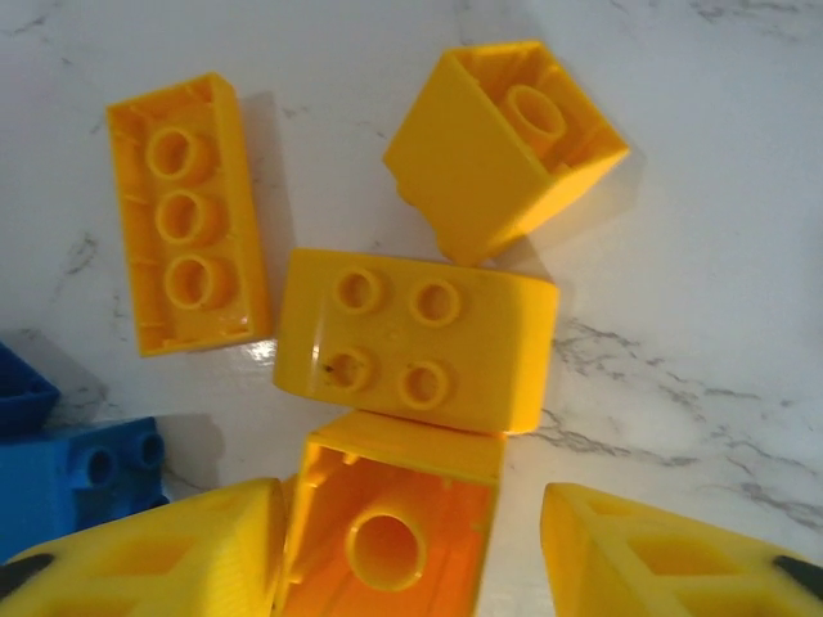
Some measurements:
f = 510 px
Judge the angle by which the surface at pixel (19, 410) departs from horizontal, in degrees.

90 degrees

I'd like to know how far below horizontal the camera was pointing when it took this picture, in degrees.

77 degrees

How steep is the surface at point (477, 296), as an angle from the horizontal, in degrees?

14 degrees

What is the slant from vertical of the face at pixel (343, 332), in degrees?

82 degrees

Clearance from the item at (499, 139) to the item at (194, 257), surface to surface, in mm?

35 millimeters

